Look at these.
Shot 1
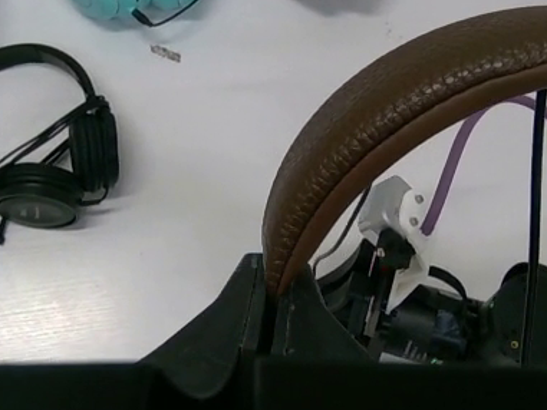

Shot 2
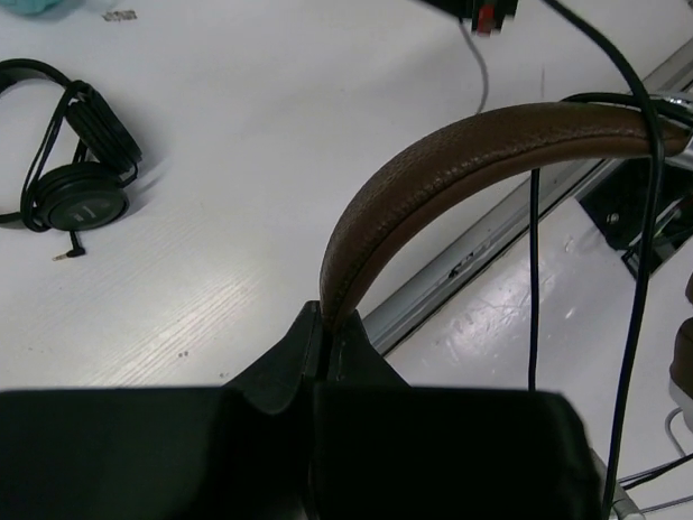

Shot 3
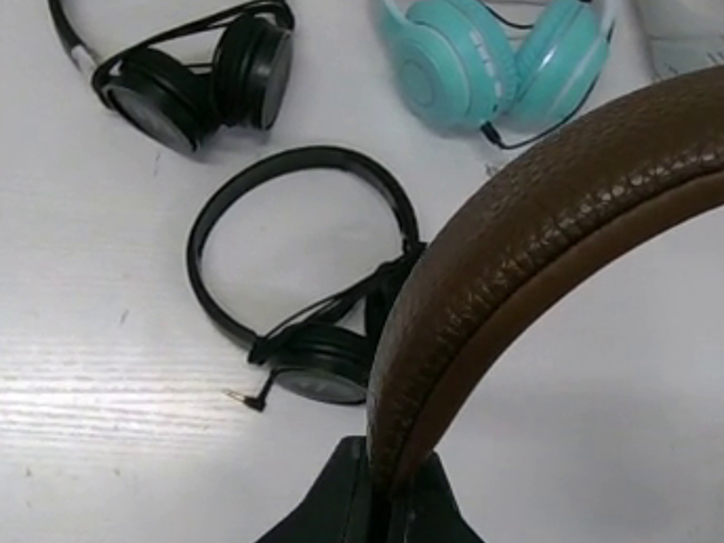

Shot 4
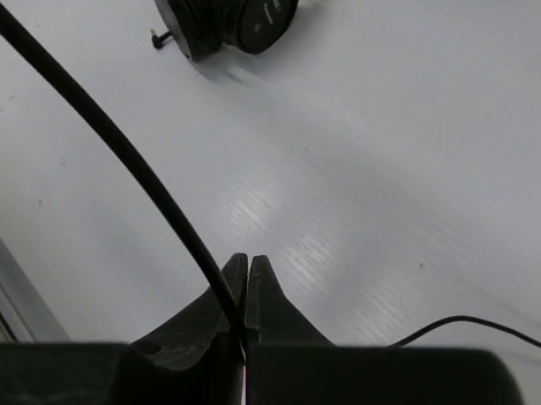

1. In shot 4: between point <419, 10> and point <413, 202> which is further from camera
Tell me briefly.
Point <419, 10>.
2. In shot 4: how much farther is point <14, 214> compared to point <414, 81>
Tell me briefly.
Point <14, 214> is farther by 65mm.
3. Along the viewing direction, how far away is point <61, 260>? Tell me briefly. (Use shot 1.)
496mm, roughly.
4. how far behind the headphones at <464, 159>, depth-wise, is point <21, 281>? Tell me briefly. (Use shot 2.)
About 297mm further away.
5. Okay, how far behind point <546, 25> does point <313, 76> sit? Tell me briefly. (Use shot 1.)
512mm, approximately.
